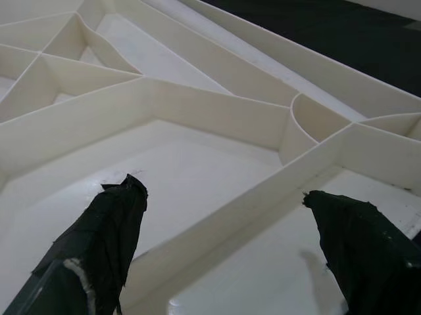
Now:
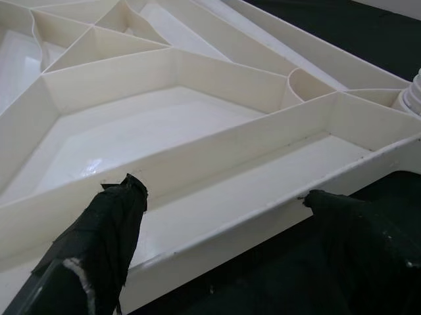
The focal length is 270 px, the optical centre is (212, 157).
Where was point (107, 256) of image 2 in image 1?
on the gripper
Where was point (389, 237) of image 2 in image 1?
on the gripper
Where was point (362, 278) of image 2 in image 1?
on the gripper
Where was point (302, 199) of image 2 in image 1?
on the gripper
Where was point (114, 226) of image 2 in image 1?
on the gripper
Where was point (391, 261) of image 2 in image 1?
on the gripper
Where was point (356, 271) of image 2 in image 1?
on the gripper
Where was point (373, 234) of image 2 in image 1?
on the gripper
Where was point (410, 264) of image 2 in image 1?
on the gripper
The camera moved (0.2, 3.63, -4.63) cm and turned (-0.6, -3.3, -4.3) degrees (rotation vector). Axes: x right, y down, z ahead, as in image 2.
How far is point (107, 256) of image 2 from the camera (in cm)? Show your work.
Match in image 1: it moves with the camera, so can't triangulate
Depth ~ 6.7 cm
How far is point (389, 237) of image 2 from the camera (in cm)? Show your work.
Match in image 1: it moves with the camera, so can't triangulate
Depth ~ 6.5 cm
